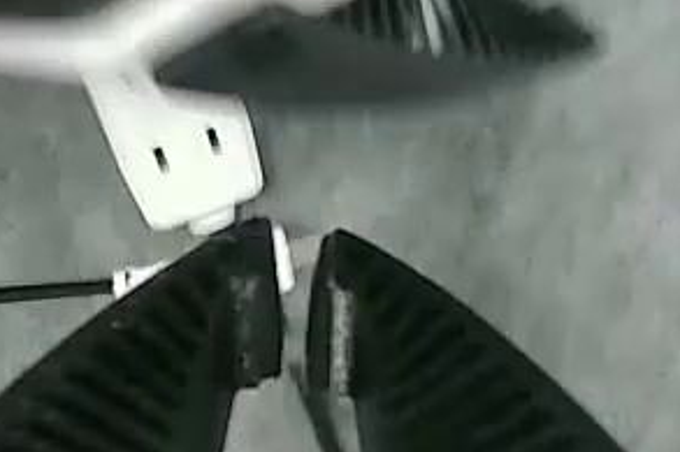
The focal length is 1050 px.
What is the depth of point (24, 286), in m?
0.247
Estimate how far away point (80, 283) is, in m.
0.251
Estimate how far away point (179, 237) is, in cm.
25.7
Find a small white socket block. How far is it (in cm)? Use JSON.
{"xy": [175, 151], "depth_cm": 23.9}
